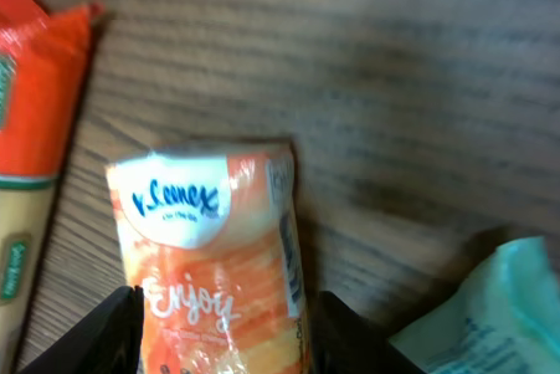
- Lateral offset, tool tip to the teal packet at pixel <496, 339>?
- right by 6.1 centimeters
